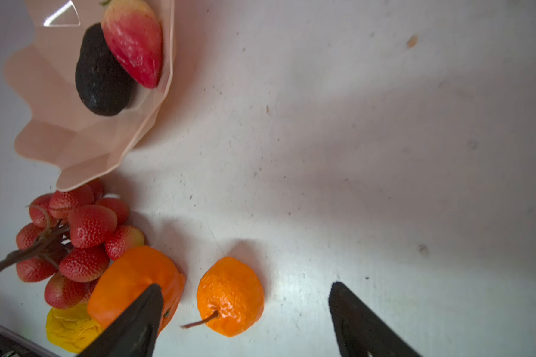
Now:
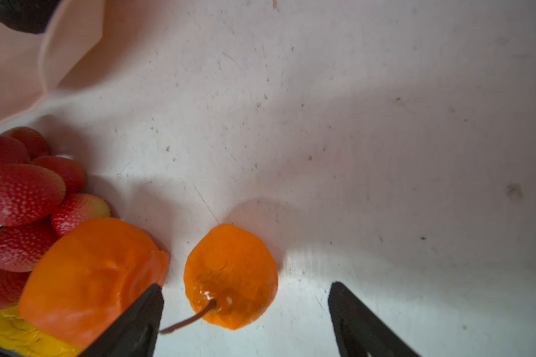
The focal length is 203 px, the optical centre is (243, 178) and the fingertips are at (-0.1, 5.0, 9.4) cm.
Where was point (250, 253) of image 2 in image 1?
[244, 280]
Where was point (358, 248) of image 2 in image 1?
[323, 282]
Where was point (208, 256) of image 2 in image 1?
[214, 280]
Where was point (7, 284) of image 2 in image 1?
[70, 290]
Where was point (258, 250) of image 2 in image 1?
[250, 278]
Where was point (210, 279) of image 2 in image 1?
[215, 297]
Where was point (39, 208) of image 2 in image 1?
[102, 237]
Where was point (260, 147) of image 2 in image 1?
[255, 202]
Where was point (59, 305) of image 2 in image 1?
[115, 306]
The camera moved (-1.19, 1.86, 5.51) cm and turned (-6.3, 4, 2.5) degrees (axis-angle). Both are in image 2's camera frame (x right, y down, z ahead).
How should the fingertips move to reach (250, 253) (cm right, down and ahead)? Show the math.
Match in image 1: (244, 280)
Lens distortion: small
Without the rotation = (244, 280) rotated by (6.3, -4, -2.5) degrees = (234, 254)
Shift in x = 234 - 250 = -16 px
Pixels from centre = 234 - 243 = -9 px
Depth = (focal length × move right - pixels from centre × move ahead) / shift = (203 × (-1.19) - (-9) × 5.51) / (-16) = (-241.57 - (-49.59)) / (-16) = -191.98 / (-16) = 12.0 cm
Right of the camera ≈ 0.4 cm
Down from the camera ≈ 4.1 cm
Offset = (right, down, depth) - fingertips = (0.4, 4.1, 12.0) - (-0.1, 5.0, 9.4) = (0.5, -0.9, 2.6) cm
Between the fingers? no
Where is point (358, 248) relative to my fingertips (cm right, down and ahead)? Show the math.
Match in image 1: (323, 282)
Lens distortion: small
Without the rotation = (323, 282) rotated by (6.3, -4, -2.5) degrees = (307, 250)
Shift in x = 307 - 358 = -51 px
Pixels from centre = 307 - 243 = 64 px
Depth = (focal length × move right - pixels from centre × move ahead) / shift = (203 × (-1.19) - 64 × 5.51) / (-51) = (-241.57 - 352.64) / (-51) = -594.21 / (-51) = 11.7 cm
Right of the camera ≈ 6.7 cm
Down from the camera ≈ 3.8 cm
Offset = (right, down, depth) - fingertips = (6.7, 3.8, 11.7) - (-0.1, 5.0, 9.4) = (6.8, -1.2, 2.3) cm
Between the fingers? no
